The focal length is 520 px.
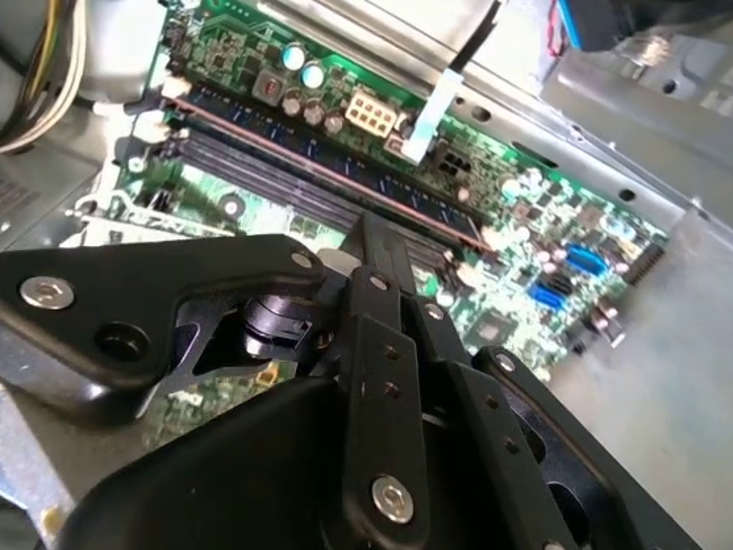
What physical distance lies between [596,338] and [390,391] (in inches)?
8.70

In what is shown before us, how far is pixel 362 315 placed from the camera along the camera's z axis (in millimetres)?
102

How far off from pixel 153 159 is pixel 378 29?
109mm

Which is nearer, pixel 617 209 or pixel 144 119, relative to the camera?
pixel 144 119

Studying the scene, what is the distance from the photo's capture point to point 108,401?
6.4 centimetres

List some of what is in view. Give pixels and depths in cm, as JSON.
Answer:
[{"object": "green motherboard", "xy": [524, 254], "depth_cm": 25.6}, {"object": "ram", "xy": [328, 169], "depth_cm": 19.7}]

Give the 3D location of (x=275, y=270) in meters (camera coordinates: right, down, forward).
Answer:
(-0.019, -0.001, 0.107)

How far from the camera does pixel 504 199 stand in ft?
0.785

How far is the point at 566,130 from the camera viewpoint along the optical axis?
23.7 centimetres

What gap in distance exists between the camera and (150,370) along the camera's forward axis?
6.7 cm

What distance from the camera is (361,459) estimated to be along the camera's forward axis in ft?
0.217

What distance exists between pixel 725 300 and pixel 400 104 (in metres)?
0.159

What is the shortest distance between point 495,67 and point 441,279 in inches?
3.81

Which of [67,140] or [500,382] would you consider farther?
[67,140]

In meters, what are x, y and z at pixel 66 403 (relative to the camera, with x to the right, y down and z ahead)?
(-0.038, 0.016, 0.064)

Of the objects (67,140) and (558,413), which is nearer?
(558,413)

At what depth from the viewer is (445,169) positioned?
8.64 inches

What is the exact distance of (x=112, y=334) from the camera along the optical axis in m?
0.071
